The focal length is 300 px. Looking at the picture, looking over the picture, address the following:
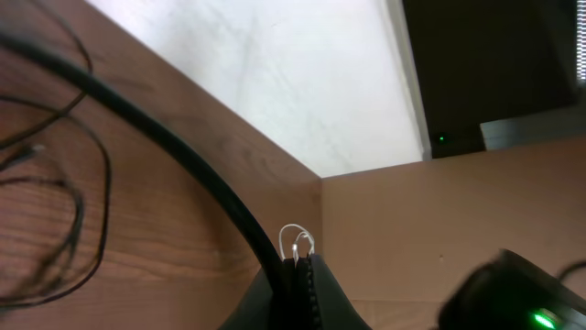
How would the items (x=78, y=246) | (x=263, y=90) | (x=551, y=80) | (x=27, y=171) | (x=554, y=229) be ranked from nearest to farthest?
(x=27, y=171)
(x=78, y=246)
(x=263, y=90)
(x=554, y=229)
(x=551, y=80)

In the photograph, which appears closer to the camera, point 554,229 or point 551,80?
point 554,229

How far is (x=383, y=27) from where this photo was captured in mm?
455

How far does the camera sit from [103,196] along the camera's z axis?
37.7 centimetres

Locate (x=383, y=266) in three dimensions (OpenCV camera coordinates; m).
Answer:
(0.272, 0.311, 0.915)

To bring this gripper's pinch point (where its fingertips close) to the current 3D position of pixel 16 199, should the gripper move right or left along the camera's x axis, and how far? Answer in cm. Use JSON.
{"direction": "left", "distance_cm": 28.2}

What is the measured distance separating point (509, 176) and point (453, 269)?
0.997 ft

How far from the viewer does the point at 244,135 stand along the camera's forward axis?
69.6 cm

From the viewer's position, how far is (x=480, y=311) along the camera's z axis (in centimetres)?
18.4

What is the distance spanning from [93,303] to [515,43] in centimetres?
95.8

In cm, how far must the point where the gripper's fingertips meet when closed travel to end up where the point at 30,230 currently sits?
34.6

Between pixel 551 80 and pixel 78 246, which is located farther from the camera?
pixel 551 80

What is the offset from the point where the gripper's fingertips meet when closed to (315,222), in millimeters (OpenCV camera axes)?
(69, 156, 903)

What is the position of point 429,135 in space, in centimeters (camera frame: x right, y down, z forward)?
(43.0, -9.7, 94.6)

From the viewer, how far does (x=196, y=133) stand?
1.812 feet

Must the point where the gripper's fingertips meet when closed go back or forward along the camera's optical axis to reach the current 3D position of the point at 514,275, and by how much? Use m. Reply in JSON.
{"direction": "forward", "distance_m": 0.082}

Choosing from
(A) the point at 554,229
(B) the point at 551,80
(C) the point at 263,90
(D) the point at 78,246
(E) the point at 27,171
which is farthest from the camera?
(B) the point at 551,80

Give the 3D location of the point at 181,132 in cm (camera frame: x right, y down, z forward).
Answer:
(-19.8, -5.8, 52.0)

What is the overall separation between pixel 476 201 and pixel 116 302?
88.9 centimetres

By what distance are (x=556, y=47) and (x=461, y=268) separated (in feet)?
2.00

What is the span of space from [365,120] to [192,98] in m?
0.40

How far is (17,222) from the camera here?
297mm

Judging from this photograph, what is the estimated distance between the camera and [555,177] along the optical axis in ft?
2.55

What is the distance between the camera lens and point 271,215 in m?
0.74

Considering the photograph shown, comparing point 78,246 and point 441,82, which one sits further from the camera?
point 441,82

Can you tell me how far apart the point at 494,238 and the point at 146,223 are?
33.49 inches

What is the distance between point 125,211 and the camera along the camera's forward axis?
15.81 inches
